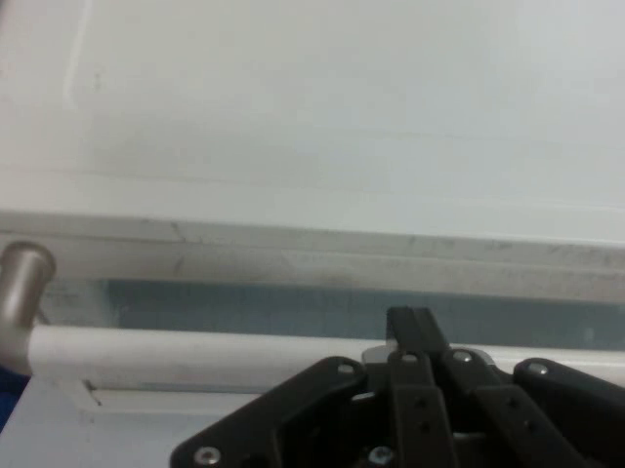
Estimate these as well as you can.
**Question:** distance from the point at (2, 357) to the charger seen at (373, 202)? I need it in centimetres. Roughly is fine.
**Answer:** No charger in view.

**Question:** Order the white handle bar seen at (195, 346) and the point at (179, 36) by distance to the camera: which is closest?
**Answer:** The white handle bar seen at (195, 346).

